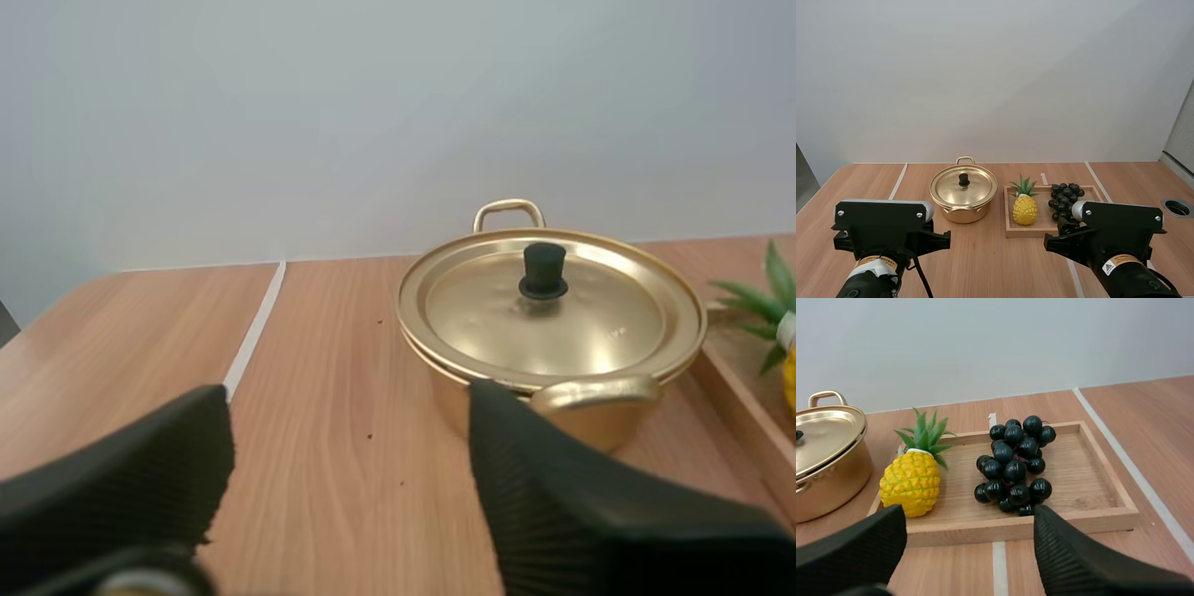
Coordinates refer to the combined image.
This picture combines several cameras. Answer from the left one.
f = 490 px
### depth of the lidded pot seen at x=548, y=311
It's roughly 263 mm from the lens.

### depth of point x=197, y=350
It's roughly 380 mm from the lens.

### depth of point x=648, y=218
It's roughly 471 mm from the lens.

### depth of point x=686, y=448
It's roughly 269 mm from the lens.

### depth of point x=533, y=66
It's roughly 400 mm from the lens.

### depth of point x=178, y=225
It's roughly 486 mm from the lens.

